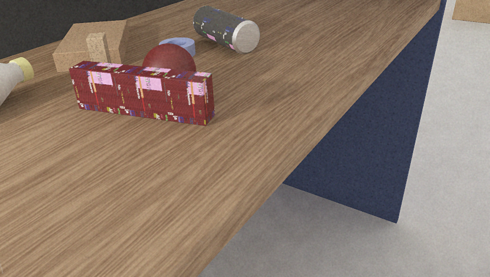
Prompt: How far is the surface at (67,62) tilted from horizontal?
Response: 90°

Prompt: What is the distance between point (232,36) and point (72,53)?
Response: 24cm

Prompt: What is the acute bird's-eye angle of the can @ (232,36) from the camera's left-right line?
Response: 55°

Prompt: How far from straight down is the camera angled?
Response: 59°

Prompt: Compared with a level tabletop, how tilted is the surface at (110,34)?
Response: 0°

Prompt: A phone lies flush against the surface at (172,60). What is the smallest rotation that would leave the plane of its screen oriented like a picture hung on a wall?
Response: 41°

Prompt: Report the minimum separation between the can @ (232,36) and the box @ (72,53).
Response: 12cm

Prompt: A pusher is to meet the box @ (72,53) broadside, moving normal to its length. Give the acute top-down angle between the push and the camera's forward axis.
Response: 80°

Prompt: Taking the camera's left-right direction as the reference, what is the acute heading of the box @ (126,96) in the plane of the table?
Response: 18°

